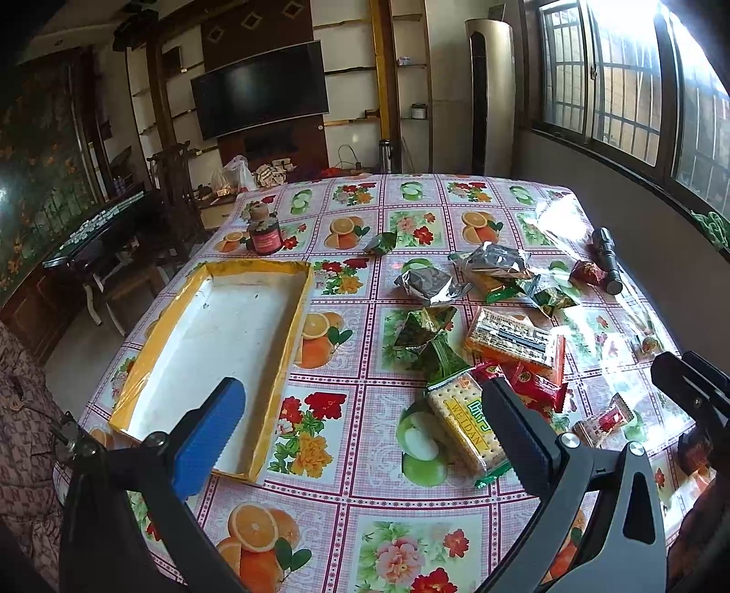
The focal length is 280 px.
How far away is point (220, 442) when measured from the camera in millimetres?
80

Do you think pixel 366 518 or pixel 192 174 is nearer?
pixel 366 518

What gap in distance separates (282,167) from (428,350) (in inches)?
96.81

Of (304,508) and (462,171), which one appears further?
(462,171)

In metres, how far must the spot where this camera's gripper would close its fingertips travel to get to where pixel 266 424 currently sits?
0.14

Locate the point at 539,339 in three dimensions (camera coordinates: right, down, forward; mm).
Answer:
(195, 42, 264)

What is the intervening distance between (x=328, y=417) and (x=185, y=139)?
300.1 centimetres

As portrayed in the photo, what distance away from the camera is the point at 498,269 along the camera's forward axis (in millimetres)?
323

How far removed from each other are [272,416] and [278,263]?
0.760ft

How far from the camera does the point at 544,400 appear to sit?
225mm

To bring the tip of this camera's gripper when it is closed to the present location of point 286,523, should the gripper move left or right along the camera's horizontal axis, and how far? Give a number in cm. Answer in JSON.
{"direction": "left", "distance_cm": 6.0}

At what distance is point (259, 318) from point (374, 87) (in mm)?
2265

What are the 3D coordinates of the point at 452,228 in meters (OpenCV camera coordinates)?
(0.157, -0.126, 0.459)

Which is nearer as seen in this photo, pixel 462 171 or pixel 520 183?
pixel 520 183

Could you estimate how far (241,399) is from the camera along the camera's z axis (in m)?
0.10

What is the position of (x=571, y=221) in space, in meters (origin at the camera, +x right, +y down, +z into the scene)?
(0.432, -0.164, 0.446)

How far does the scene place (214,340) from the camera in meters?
0.33

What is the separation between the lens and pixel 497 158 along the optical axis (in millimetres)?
1721

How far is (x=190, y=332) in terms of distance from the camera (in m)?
0.34

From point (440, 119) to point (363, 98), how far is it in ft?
2.11

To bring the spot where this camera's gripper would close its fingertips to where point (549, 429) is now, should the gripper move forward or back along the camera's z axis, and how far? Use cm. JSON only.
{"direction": "back", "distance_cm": 6.5}

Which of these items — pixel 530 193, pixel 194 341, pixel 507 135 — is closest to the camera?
pixel 194 341

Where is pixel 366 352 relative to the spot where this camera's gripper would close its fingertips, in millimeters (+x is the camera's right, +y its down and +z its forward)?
(5, 21, 170)

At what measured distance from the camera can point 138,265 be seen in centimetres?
116.4

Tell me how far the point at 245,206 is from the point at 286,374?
0.53 metres

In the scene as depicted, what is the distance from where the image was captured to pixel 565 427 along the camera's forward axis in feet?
0.66

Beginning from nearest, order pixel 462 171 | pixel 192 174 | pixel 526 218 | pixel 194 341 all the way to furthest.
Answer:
pixel 194 341 → pixel 526 218 → pixel 462 171 → pixel 192 174
